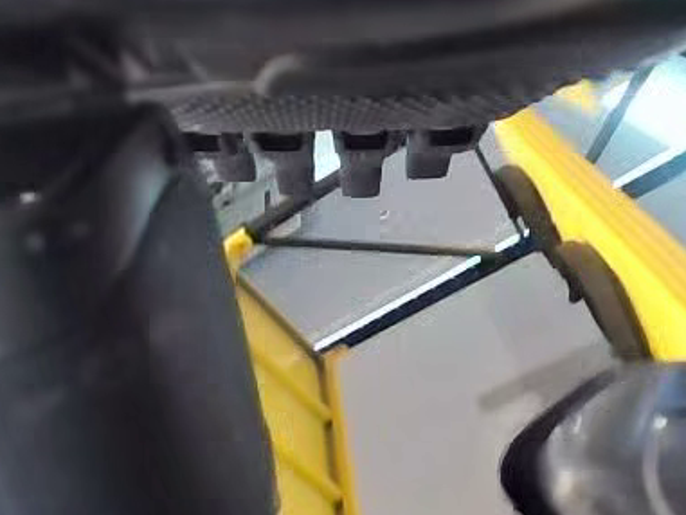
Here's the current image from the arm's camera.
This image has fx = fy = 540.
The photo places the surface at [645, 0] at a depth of 53 mm.
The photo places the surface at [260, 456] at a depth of 72 mm.
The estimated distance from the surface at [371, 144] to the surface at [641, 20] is 60 mm.
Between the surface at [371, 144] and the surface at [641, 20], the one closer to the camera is the surface at [641, 20].
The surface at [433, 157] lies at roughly 118 mm from the camera.
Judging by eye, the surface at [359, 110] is 72 mm from the camera.
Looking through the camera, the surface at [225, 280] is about 64 mm away.
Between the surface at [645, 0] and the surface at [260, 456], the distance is 66 mm.
